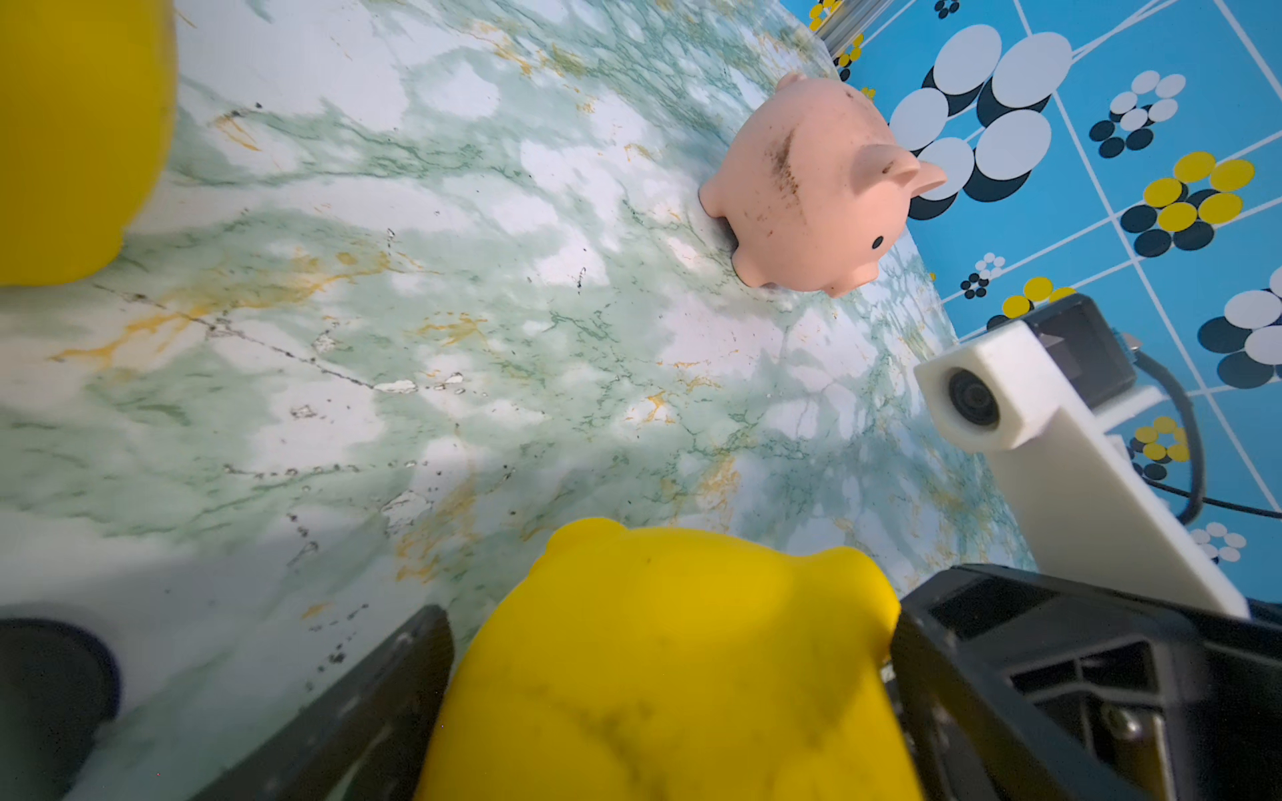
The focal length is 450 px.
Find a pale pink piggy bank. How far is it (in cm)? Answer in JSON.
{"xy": [816, 181], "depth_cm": 23.6}
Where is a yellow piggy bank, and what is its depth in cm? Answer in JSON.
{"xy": [674, 669], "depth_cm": 7.4}
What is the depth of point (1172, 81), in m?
0.469
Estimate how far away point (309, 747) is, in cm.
6.3
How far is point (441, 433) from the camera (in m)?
0.144
